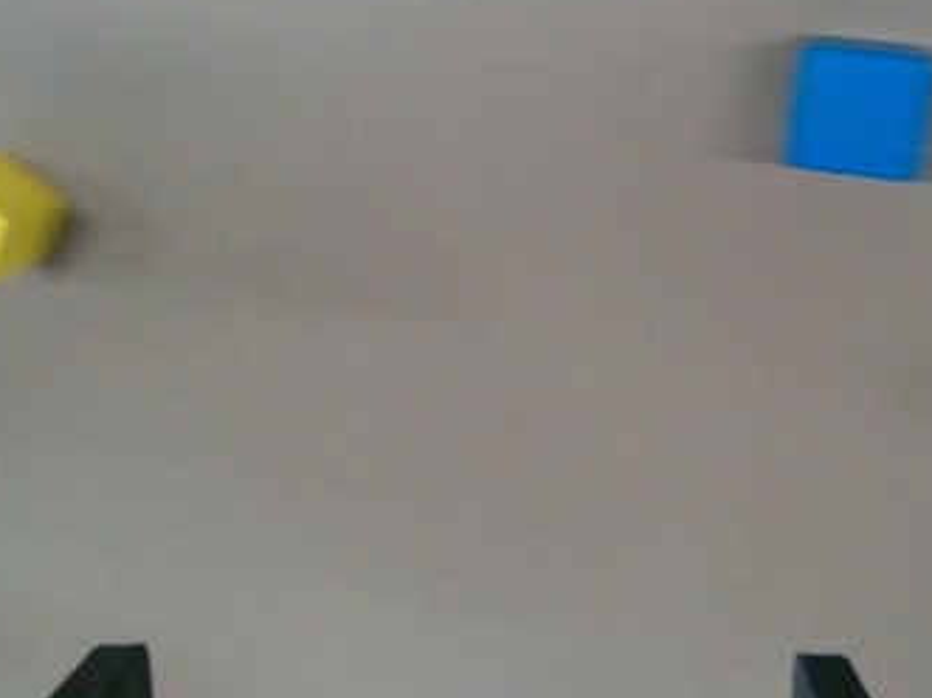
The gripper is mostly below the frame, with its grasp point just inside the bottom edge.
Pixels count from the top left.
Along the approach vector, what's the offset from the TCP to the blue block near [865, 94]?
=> 10.9 inches from the fingertips.
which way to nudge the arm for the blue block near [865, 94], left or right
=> It's right for the blue block near [865, 94].
